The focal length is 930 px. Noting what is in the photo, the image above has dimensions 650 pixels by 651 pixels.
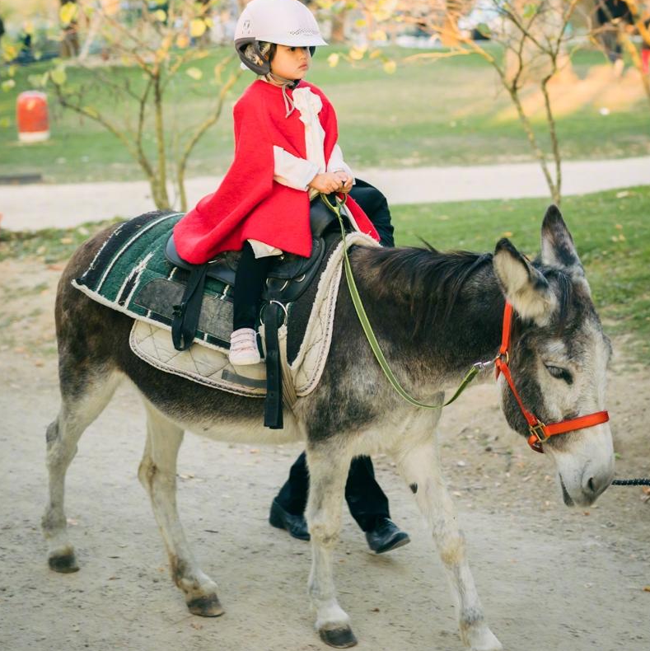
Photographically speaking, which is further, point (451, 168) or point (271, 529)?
point (451, 168)

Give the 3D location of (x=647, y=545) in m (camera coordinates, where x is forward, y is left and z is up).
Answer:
(5.31, -1.85, -1.26)

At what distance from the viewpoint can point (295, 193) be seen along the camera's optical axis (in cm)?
424

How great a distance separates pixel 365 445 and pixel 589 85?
2302 centimetres

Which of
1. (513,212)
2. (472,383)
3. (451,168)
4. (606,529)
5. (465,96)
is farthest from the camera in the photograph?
(465,96)

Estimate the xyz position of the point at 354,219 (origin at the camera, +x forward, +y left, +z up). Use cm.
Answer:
(453, -14, 52)

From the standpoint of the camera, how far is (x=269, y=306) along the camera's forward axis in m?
4.21

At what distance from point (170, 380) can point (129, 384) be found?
425 mm

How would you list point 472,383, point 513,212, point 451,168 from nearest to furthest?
point 472,383 → point 513,212 → point 451,168

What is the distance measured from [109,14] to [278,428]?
30.9 feet

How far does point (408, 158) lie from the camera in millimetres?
18220

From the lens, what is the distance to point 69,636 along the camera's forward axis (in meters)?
4.36

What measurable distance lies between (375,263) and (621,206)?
8290mm

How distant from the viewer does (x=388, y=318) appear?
4134 mm

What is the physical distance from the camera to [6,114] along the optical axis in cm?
2548

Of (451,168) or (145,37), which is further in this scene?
(451,168)

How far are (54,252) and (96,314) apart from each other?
6967 mm

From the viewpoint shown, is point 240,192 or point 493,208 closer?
point 240,192

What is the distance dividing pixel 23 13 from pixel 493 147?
26.1 m

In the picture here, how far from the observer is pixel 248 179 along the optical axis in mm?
4231

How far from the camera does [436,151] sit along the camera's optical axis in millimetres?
19057

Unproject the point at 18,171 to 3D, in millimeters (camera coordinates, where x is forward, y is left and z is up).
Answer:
(18361, 6034, 3025)

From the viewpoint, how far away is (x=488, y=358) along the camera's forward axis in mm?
3882
